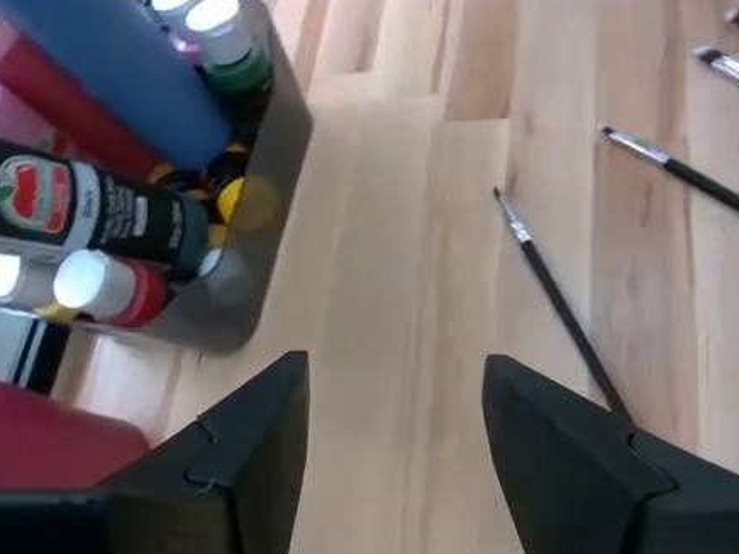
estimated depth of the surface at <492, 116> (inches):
12.7
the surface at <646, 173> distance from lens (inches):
11.1
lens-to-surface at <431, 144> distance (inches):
12.9
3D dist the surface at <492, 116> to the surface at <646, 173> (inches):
3.5
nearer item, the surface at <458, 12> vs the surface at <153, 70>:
surface at <153, 70>
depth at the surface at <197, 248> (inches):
11.6
